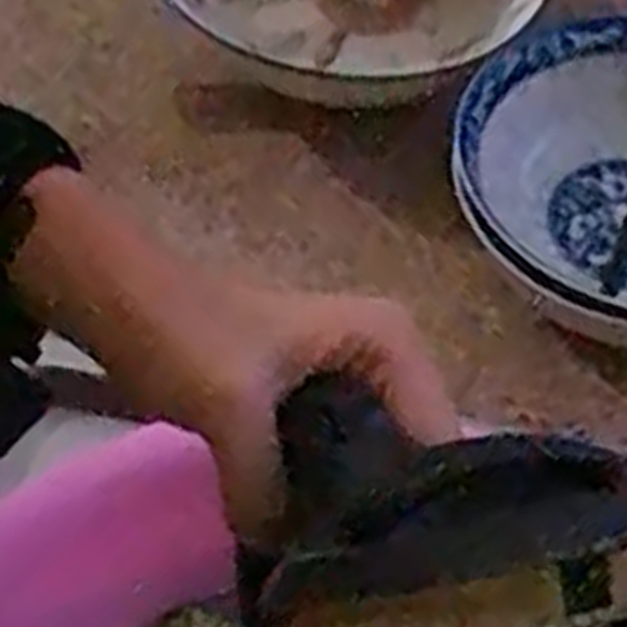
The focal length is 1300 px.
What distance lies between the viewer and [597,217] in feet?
2.015

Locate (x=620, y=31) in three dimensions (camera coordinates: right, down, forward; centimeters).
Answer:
(14.5, -13.2, 62.5)

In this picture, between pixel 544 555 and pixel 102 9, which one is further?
pixel 102 9

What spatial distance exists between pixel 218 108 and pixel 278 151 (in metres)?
0.041

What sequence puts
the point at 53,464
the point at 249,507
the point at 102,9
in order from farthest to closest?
the point at 102,9, the point at 53,464, the point at 249,507

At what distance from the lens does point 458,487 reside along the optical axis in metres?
0.228

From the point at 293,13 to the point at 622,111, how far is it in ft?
0.578

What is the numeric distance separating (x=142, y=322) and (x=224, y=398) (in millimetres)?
35

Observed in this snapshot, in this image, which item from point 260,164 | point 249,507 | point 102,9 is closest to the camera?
point 249,507

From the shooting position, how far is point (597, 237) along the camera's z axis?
610 millimetres

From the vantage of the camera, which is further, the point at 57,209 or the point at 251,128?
the point at 251,128

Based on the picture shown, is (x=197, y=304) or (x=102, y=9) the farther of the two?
(x=102, y=9)

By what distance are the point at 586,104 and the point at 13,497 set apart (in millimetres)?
324

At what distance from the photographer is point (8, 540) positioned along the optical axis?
1.675ft

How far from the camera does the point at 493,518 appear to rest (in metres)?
0.217

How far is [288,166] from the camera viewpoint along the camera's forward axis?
656 mm

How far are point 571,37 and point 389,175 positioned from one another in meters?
0.107

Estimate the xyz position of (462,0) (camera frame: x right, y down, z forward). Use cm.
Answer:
(7.7, -16.0, 68.3)

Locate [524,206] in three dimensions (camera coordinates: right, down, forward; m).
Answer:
(0.099, -0.050, 0.613)

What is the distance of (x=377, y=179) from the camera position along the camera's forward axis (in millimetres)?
646

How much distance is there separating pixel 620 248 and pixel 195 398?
321 millimetres

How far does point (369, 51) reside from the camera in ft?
2.201

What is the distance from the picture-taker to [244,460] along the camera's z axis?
335mm
